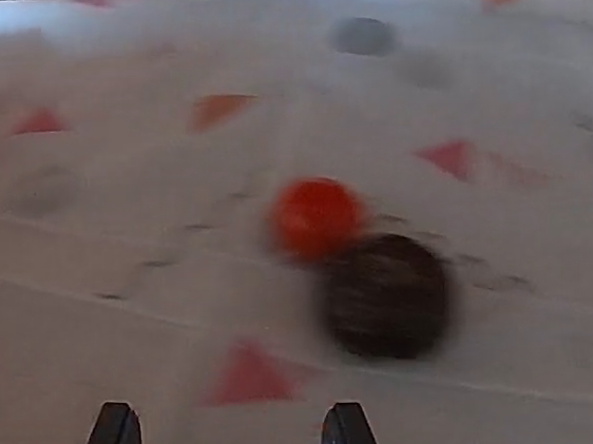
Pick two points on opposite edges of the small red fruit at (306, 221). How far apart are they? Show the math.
Real span ≈ 3.2 cm
Edge pixels: (273, 240), (356, 194)
Span in the image = √((356 - 273)² + (240 - 194)²) = 95 px
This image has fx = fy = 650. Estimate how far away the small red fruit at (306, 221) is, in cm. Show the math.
Distance = focal length × real span / span in the image = 650 × 3.2 / 95 = 21.9 cm
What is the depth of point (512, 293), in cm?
20.1
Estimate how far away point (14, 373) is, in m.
0.202
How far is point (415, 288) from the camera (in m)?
0.184
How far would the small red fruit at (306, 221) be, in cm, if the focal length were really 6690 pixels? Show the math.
Distance = focal length × real span / span in the image = 6690 × 3.2 / 95 = 225.3 cm
